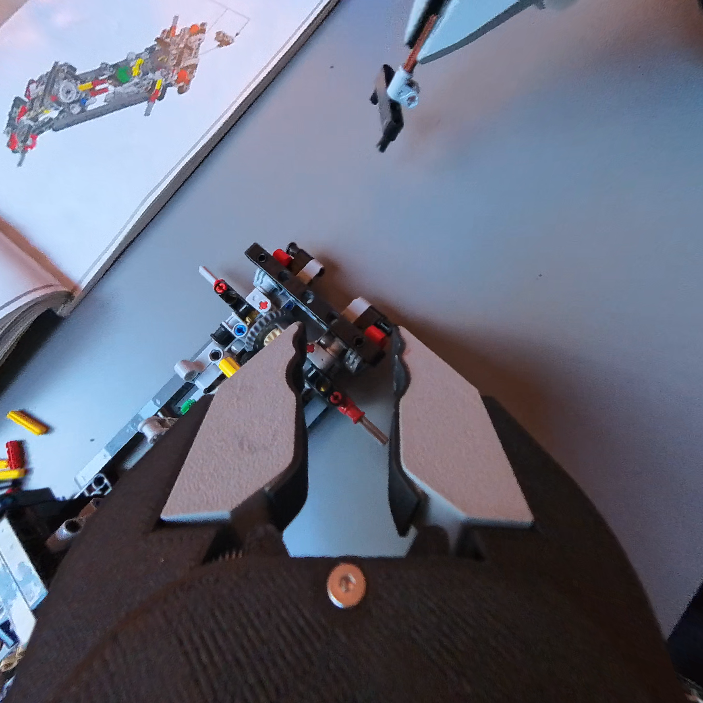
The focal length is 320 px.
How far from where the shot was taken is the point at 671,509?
145 millimetres

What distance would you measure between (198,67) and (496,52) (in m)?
0.189

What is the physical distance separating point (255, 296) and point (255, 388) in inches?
2.95

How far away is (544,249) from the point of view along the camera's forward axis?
175 mm

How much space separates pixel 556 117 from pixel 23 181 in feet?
1.074

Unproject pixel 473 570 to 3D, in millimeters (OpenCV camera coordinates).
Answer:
(19, 35, 51)

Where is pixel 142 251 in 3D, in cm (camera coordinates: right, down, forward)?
(-12.6, -5.9, 19.6)

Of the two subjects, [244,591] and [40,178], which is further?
[40,178]

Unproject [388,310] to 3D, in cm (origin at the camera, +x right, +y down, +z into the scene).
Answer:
(2.0, -2.2, 17.6)

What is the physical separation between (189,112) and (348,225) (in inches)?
5.09

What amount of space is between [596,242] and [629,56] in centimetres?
11.9

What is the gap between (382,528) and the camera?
15.4 cm

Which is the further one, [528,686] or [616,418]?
[616,418]

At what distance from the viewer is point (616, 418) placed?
0.155 meters

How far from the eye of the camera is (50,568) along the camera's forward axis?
0.117m

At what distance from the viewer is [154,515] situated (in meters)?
0.062

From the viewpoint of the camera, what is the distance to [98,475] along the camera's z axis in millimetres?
160

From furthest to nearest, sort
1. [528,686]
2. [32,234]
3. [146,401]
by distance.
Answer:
[32,234] → [146,401] → [528,686]

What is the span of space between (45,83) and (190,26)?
106 mm

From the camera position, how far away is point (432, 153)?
192 mm

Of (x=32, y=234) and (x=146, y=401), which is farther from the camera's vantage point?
(x=32, y=234)

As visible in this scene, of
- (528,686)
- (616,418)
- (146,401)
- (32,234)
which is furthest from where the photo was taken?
(32,234)

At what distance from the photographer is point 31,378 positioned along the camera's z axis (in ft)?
0.606
